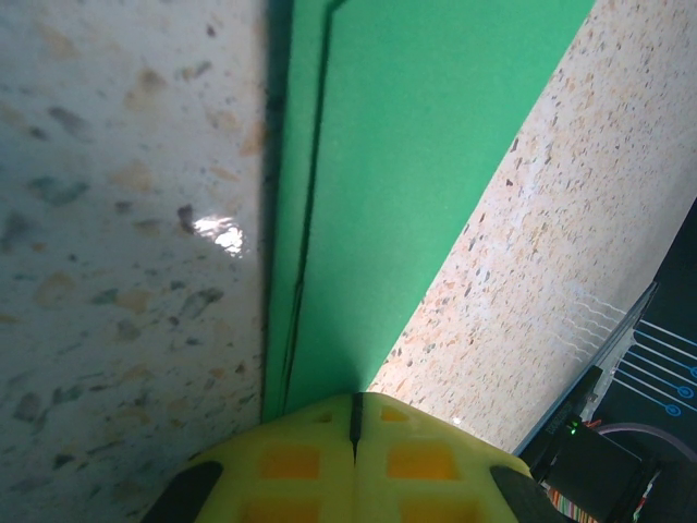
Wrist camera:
Which object lies further away from the lens, point (535, 207) or the green paper @ (436, 163)? Answer: I'd go with point (535, 207).
What's the distance from my viewpoint to point (649, 140) (mm)? Answer: Depth: 193 millimetres.
What's the camera depth reading for point (254, 469) (mm)? Answer: Maybe 61 millimetres.
I need to know which is nearer the camera, point (555, 449) or point (642, 394). Answer: Point (555, 449), it seems.
I'd like the distance from the camera to point (562, 357). Give it in mm. Answer: Estimated at 277 millimetres.
Tell me how far into the scene point (416, 445) sits, measured from the camera. Give it in mm. Answer: It's roughly 68 millimetres from the lens.
Compute the norm of the vector from point (416, 445) to the green paper @ (436, 163). Give it in mm. Answer: roughly 46 millimetres
